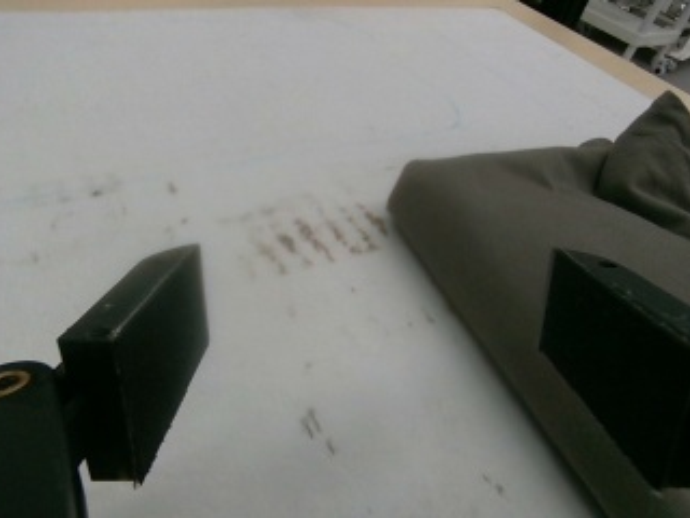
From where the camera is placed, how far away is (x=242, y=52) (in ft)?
1.049

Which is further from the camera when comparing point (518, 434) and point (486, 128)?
point (486, 128)

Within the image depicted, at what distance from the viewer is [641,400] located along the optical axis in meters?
0.075

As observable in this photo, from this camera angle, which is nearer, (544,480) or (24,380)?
(24,380)

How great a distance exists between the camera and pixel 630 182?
0.705 feet

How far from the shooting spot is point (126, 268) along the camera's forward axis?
0.572ft

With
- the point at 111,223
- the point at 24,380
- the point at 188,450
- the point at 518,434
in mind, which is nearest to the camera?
the point at 24,380

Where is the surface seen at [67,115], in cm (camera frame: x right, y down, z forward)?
(-14.3, -7.4, 23.5)

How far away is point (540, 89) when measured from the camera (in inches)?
14.40

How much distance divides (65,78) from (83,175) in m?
0.094

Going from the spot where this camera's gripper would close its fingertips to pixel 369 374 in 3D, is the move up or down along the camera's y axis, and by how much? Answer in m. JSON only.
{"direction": "down", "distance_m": 0.032}

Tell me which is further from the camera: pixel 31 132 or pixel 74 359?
pixel 31 132

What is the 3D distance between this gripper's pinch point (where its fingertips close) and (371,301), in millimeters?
73

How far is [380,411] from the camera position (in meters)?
0.155

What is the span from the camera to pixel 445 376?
0.169 metres

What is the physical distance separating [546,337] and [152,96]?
24.9 cm

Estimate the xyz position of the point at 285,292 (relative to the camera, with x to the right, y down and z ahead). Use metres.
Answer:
(-0.023, 0.013, 0.181)

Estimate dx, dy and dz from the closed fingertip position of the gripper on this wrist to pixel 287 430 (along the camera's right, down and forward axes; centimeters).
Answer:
(-2.3, 4.5, 3.0)

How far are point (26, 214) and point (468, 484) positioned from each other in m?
0.192

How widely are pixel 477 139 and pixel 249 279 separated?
182 mm

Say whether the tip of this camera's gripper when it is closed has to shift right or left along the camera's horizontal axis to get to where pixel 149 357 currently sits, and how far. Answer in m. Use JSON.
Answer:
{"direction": "left", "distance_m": 0.037}

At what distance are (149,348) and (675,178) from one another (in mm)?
236

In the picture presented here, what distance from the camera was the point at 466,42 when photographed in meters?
0.411

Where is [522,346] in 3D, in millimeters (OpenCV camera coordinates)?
(59, 29, 159)

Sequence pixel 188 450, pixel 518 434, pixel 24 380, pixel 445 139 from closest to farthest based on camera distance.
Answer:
pixel 24 380 → pixel 188 450 → pixel 518 434 → pixel 445 139

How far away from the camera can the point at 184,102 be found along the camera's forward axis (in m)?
0.264
